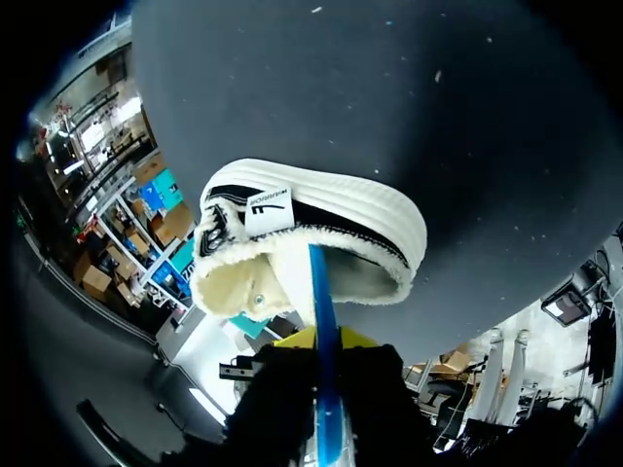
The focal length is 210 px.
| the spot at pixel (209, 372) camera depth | 116.8in |
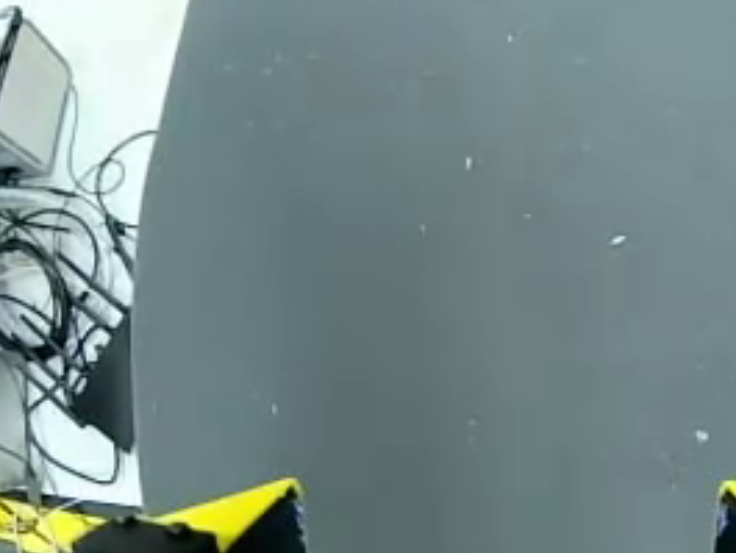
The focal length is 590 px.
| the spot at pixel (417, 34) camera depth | 10.6in |
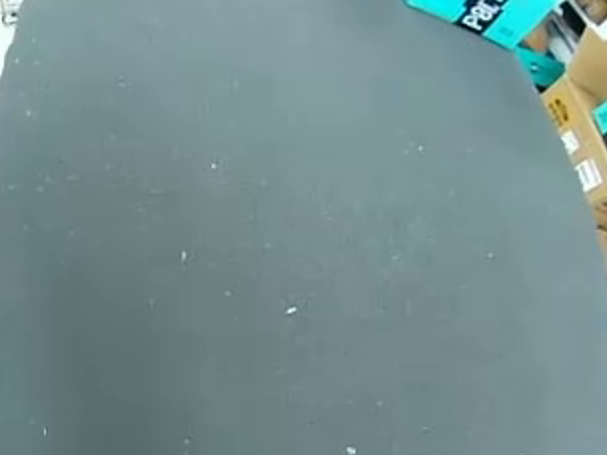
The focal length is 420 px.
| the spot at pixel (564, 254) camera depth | 16.7in |
